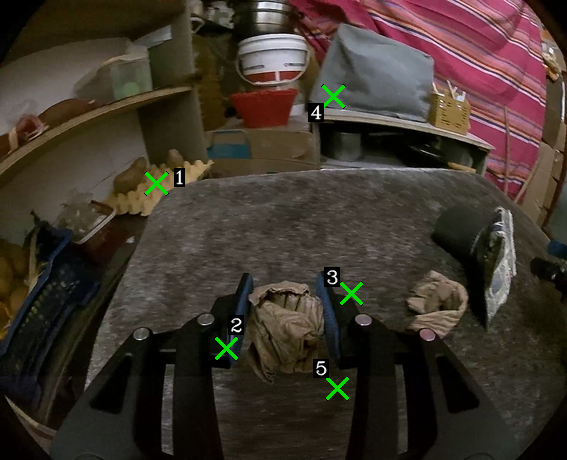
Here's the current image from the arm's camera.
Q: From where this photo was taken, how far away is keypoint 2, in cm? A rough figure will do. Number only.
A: 6
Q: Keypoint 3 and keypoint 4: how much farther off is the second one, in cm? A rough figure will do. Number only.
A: 58
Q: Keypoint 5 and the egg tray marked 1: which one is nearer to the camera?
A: keypoint 5
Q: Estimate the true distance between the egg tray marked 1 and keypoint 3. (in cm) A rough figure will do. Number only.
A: 60
